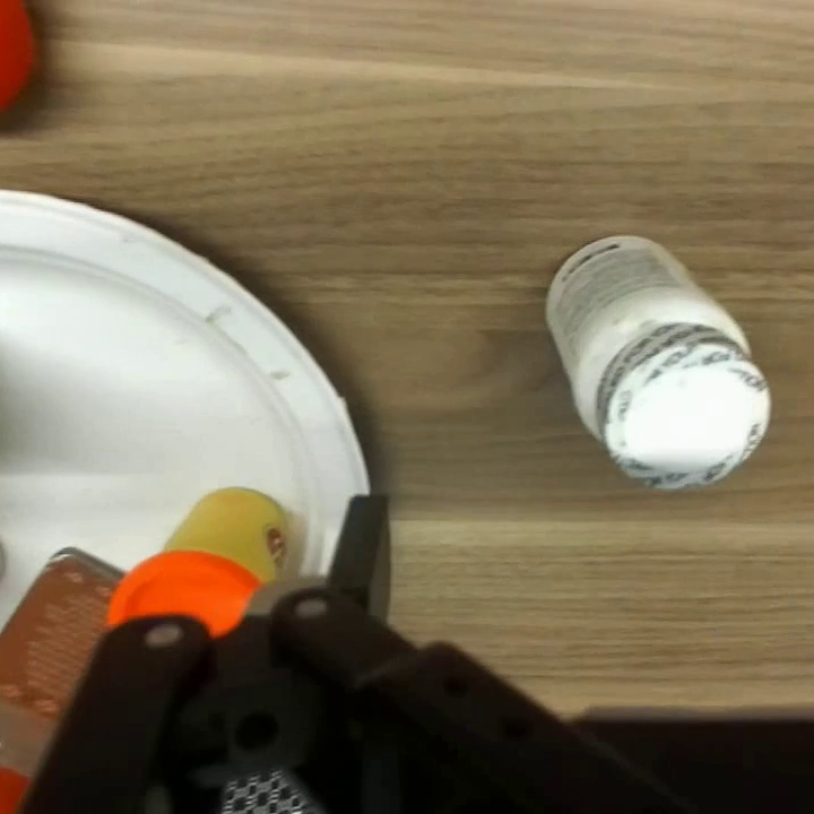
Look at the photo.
A cursor meant for the white bottle at (666, 380) was placed on the orange lid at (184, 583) by mistake. Which direction, as seen in this photo, corrects it: right or left?
Answer: right
Cutting the photo along a vertical line between the orange lid and the white bottle at (666, 380), which half, left or right, would the orange lid end up in?
Answer: left
